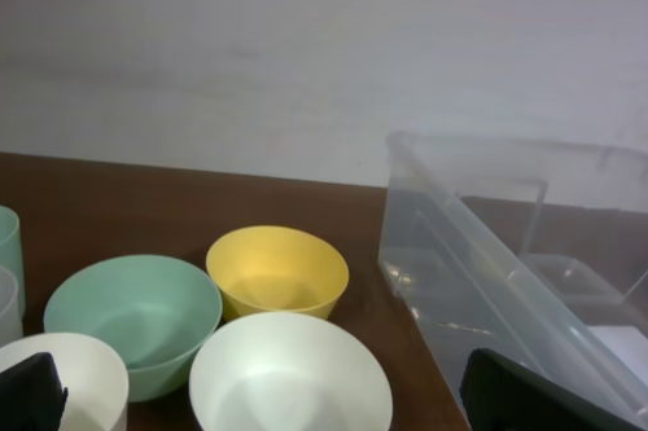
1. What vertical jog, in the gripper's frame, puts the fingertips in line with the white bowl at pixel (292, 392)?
Down by 15.8 cm.
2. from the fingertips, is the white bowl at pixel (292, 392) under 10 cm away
No.
